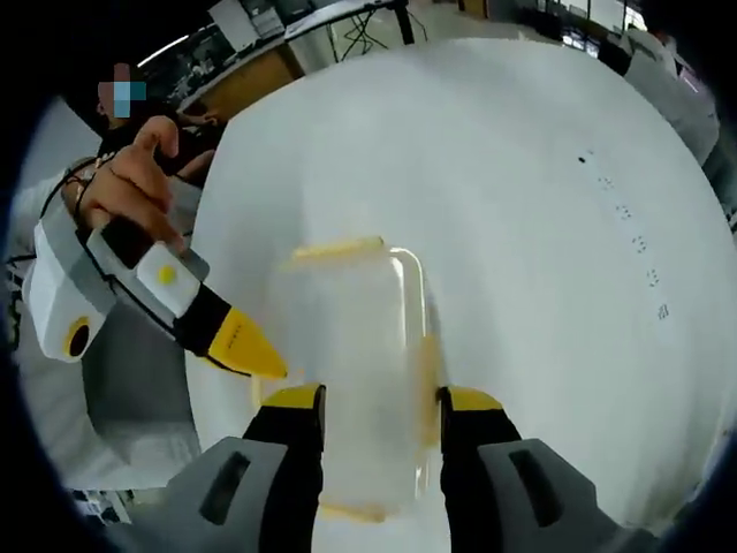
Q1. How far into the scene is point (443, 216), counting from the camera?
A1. about 218 millimeters

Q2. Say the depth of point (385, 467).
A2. about 163 millimeters

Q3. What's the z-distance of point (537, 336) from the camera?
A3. about 166 millimeters

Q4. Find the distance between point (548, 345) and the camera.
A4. about 161 millimeters

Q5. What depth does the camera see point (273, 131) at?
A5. about 352 millimeters

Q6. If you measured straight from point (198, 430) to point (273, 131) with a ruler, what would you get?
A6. about 494 millimeters

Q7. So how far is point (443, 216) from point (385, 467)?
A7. about 233 millimeters

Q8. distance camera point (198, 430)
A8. about 215 millimeters

